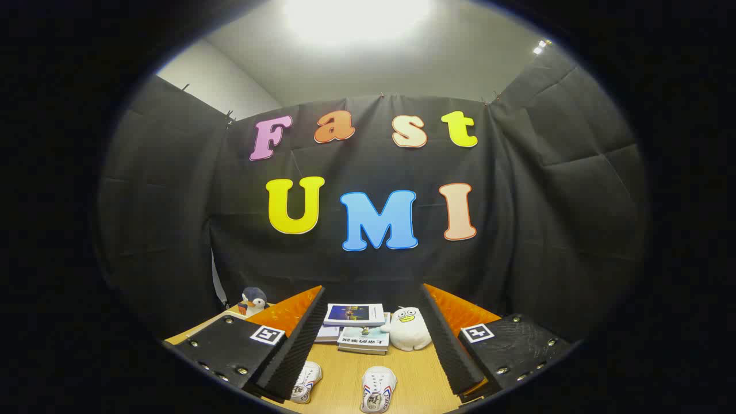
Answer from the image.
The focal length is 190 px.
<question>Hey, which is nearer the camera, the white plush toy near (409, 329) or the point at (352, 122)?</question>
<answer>Looks like the white plush toy near (409, 329).</answer>
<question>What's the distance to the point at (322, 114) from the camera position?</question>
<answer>Close to 1.016 m.</answer>
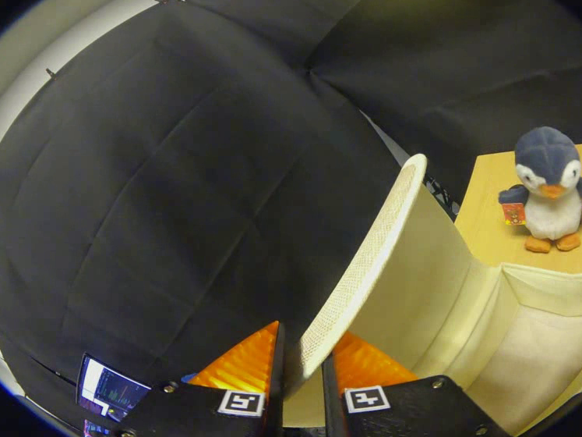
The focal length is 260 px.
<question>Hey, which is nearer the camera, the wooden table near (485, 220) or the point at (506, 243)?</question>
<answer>Looks like the point at (506, 243).</answer>
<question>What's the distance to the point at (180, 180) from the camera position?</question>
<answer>Close to 0.702 m.</answer>
